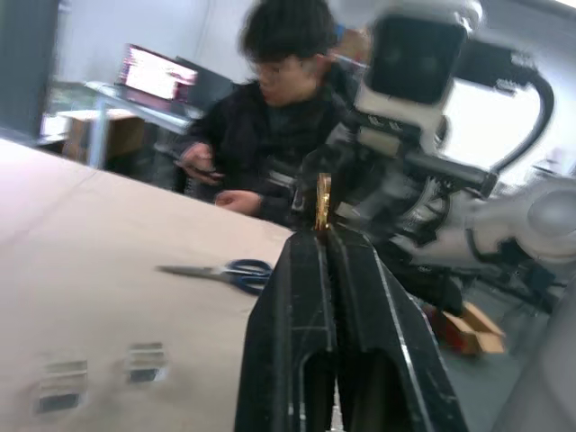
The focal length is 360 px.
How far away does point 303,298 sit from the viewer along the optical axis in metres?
0.063

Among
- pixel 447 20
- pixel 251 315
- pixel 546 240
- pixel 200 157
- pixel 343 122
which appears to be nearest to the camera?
pixel 251 315

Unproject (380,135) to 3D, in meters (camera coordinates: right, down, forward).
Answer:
(0.044, -0.040, 0.171)

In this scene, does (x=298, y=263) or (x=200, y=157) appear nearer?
(x=298, y=263)

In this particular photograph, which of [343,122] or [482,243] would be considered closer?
[343,122]

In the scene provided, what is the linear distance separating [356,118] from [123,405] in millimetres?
267

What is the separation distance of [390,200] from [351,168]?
24 millimetres

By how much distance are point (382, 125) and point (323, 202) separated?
92 millimetres

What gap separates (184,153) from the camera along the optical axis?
3.203 ft

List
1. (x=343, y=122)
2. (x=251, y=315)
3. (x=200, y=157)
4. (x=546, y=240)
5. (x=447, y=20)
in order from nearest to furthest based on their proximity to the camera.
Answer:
(x=251, y=315) → (x=447, y=20) → (x=343, y=122) → (x=546, y=240) → (x=200, y=157)

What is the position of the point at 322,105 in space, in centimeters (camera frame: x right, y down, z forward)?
(8.8, -29.1, 92.1)

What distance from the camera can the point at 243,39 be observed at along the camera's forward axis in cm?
85.6

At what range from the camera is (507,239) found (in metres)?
0.305

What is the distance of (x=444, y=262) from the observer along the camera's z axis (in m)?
0.347

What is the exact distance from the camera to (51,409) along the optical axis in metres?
0.246

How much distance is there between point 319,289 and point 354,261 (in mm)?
11

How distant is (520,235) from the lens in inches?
11.55

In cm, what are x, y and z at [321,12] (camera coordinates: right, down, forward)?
(7.9, -49.2, 84.2)

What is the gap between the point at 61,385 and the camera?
0.865 feet

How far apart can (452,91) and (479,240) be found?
19.5 cm

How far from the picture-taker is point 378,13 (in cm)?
16.3

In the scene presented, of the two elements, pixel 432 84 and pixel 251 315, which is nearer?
pixel 251 315

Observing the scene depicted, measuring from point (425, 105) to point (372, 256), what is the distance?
126 mm
